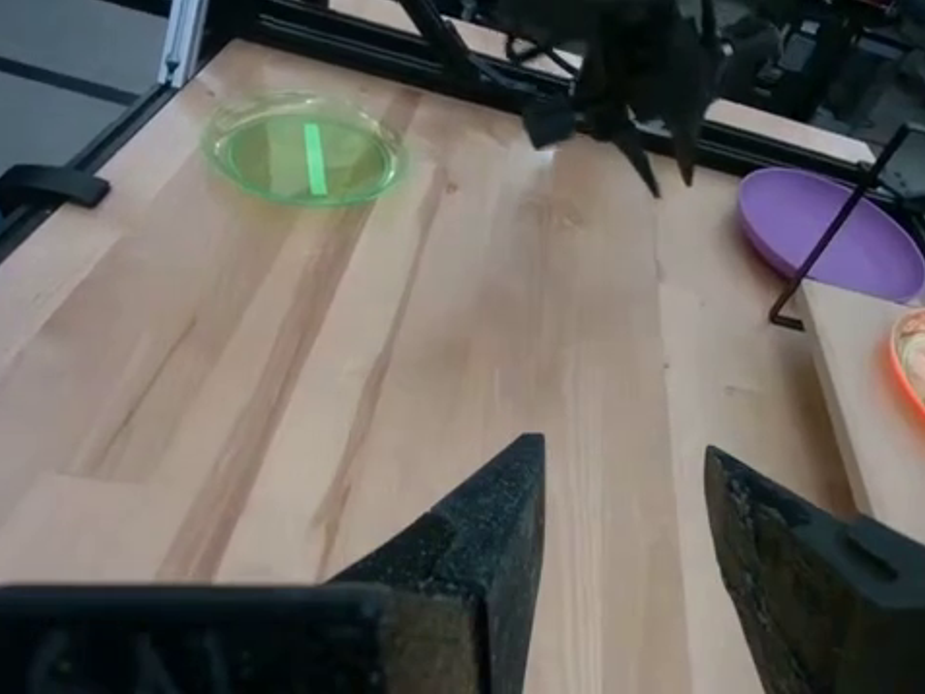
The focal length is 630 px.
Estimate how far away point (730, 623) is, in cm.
33.5
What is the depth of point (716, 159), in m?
0.667
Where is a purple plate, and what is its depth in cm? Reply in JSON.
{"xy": [792, 200], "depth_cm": 64.3}
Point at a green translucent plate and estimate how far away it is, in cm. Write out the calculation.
Pixel: (295, 144)
Endpoints: (202, 148), (402, 148)
Apparent size = 402 - 202 = 200 px
True size ~ 15.4 cm
Distance = focal length * true size / apparent size = 630 * 15.4 / 200 = 48.5 cm
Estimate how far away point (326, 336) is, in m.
0.391
